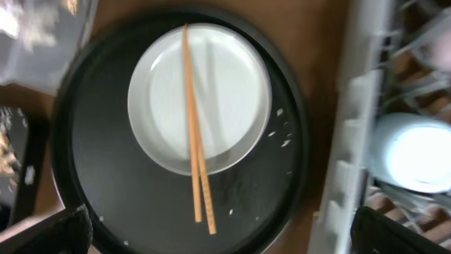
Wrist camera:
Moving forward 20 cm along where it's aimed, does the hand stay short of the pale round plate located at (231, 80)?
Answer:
Yes.
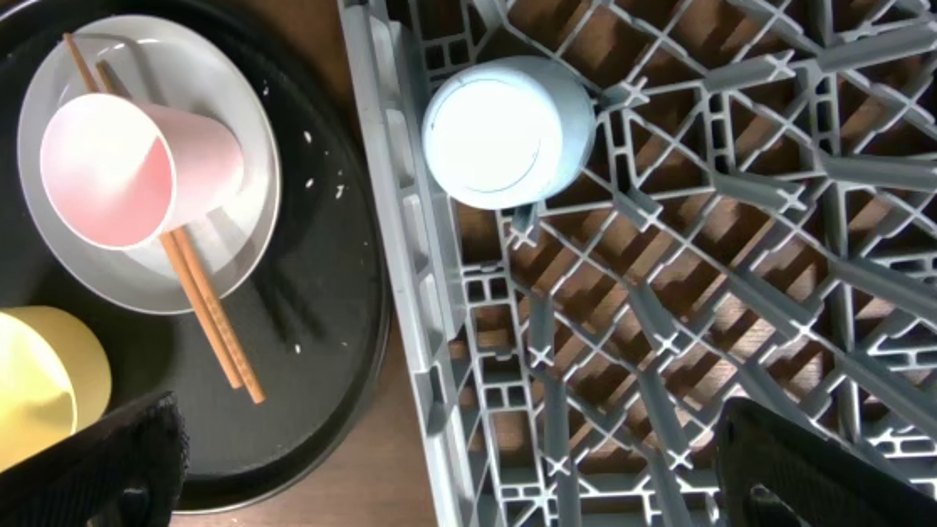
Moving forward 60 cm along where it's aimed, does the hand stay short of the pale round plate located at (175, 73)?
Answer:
No.
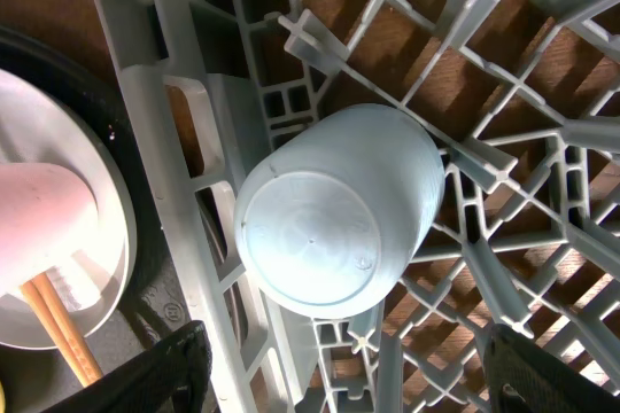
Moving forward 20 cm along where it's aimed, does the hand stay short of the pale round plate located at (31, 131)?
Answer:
No.
